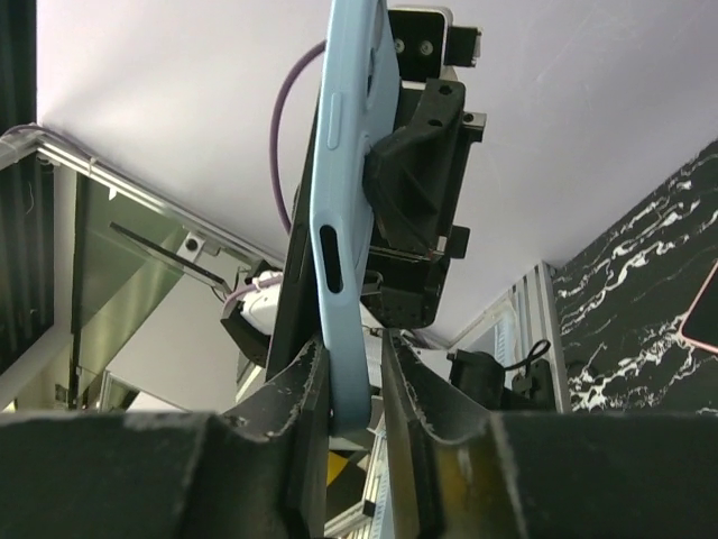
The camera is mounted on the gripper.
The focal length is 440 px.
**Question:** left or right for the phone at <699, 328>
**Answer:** right

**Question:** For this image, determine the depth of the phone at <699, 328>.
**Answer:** about 16.8 in

